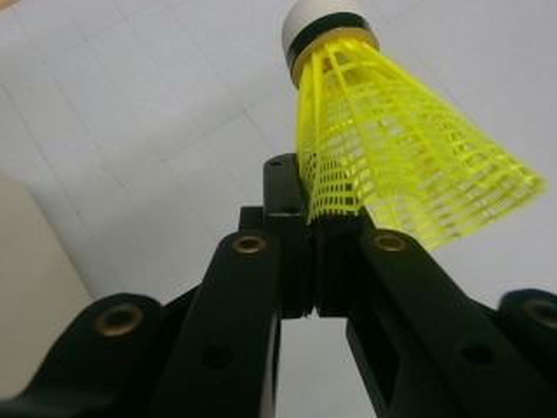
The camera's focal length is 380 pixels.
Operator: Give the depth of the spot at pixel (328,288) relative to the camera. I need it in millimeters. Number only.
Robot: 90
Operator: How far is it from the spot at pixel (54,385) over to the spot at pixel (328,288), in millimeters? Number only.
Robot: 58
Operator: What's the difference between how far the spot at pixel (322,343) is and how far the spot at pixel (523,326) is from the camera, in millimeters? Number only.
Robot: 156
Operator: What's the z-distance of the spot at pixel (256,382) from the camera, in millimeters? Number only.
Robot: 49
